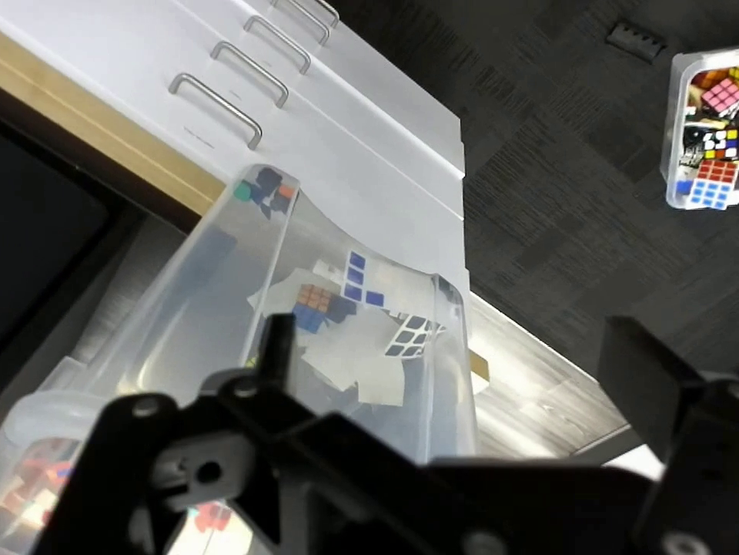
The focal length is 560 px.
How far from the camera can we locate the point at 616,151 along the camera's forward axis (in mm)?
1381

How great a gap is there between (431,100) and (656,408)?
3.771 ft

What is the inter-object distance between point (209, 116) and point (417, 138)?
1.528 ft

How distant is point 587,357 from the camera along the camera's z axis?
5.843 feet

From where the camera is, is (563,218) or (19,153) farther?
(563,218)

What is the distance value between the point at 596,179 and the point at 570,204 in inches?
3.41

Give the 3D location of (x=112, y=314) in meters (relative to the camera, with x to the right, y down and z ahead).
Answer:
(-0.289, 0.042, 0.621)

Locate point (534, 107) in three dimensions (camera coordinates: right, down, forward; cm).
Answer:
(38.4, -39.6, 133.8)

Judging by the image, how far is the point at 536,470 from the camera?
0.316 feet

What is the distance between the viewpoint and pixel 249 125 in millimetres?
648

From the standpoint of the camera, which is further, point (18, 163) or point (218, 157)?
point (218, 157)

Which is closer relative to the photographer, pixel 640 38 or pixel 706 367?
pixel 640 38

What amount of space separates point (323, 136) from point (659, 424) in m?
0.69

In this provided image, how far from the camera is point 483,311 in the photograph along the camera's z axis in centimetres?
171.1

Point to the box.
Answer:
[210,292]

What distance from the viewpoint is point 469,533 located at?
7.1 centimetres

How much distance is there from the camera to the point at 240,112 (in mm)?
639

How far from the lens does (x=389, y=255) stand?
68.8 centimetres
